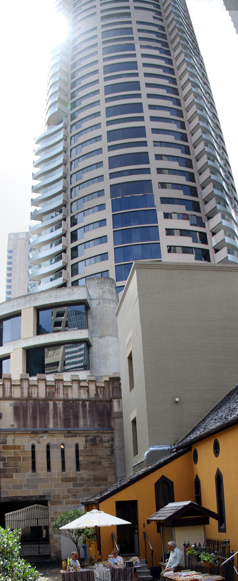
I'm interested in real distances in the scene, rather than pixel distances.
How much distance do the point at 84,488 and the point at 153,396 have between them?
9.21 m

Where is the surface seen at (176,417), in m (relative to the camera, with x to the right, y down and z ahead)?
(2.43, 5.37, 24.64)

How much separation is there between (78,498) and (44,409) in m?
4.90

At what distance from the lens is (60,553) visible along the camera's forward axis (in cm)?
2926

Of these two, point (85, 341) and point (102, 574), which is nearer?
point (102, 574)

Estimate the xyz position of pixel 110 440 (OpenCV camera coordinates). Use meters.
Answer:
(-0.50, 8.31, 32.25)

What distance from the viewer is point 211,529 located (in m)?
18.8

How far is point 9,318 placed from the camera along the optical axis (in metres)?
68.2

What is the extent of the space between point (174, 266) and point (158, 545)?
11903 mm

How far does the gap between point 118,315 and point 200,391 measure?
33.1ft

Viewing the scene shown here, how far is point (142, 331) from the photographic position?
83.7 ft

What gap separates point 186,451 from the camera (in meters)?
21.6

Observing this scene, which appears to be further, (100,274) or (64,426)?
(100,274)

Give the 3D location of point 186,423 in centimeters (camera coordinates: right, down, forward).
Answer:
(285, 561, 2458)

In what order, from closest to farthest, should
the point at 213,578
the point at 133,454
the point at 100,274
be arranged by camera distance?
the point at 213,578 → the point at 133,454 → the point at 100,274

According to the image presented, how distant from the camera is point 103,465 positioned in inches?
1251

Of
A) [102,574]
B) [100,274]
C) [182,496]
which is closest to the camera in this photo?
[102,574]

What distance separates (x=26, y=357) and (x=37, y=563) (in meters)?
37.0

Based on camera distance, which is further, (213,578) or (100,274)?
(100,274)

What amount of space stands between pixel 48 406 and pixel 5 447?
310cm

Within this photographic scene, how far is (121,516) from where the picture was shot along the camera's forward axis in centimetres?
2210

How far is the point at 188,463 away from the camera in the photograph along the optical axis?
856 inches

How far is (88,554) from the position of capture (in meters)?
23.8
